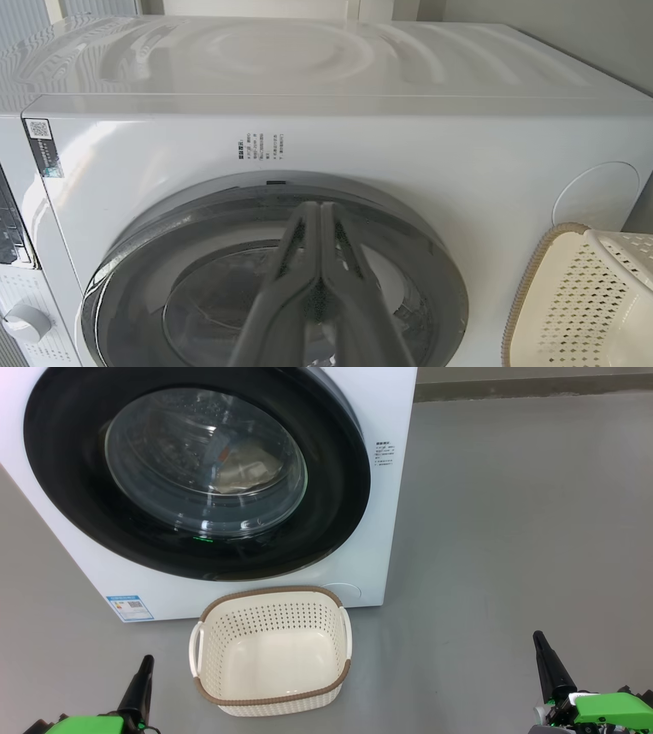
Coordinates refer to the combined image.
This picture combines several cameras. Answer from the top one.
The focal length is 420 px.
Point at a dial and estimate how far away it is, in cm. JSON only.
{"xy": [25, 323], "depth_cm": 50.2}
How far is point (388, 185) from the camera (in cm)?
45.5
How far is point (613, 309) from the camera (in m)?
0.508
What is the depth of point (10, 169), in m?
0.411
